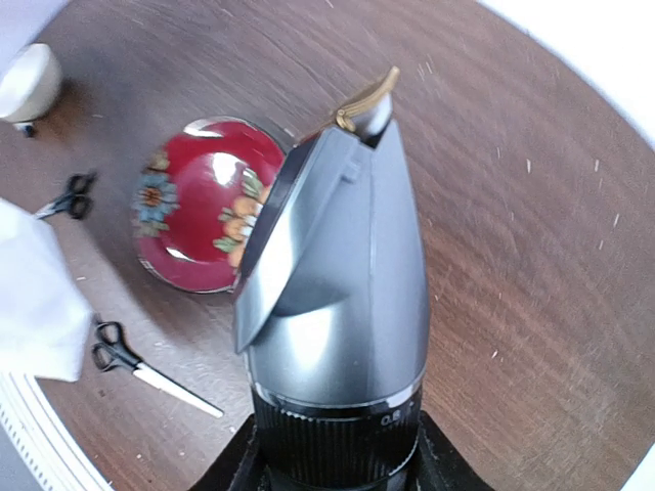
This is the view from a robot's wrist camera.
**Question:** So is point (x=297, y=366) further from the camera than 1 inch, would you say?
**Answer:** Yes

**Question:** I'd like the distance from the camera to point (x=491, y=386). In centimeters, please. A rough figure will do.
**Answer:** 26 centimeters

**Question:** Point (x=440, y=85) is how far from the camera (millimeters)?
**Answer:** 304 millimeters

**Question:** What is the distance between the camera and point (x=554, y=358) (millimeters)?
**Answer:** 253 millimeters

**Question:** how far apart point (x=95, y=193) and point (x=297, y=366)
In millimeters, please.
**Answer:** 369 millimeters

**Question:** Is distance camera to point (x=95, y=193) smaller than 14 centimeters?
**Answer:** No

